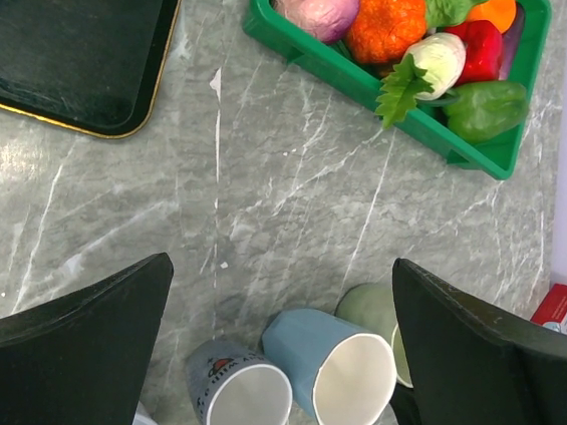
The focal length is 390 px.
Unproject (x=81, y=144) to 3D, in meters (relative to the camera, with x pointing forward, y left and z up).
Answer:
(0.298, 0.151, 0.051)

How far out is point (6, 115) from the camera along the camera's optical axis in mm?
275

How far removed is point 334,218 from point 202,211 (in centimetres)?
14.5

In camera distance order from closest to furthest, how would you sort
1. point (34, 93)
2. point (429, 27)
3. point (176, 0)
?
1. point (34, 93)
2. point (176, 0)
3. point (429, 27)

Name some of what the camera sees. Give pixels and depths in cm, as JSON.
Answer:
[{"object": "black tray", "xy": [66, 45], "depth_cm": 28.7}, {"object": "green crate", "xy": [307, 57], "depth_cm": 35.4}]

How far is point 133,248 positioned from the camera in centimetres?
32.1

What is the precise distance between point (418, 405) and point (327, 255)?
30.2 centimetres

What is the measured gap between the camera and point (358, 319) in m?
0.385

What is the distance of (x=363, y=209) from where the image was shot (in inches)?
17.23

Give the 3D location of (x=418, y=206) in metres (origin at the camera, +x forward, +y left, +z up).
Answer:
(0.481, -0.168, 0.007)

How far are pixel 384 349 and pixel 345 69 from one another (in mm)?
238

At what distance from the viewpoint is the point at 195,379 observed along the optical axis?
30.1 centimetres

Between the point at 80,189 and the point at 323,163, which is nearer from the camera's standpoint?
the point at 80,189

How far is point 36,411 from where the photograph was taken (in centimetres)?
7.5

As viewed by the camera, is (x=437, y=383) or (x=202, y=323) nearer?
(x=437, y=383)

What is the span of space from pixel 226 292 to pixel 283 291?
0.061m

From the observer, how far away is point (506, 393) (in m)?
0.067

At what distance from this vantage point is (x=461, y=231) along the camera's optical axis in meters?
0.525
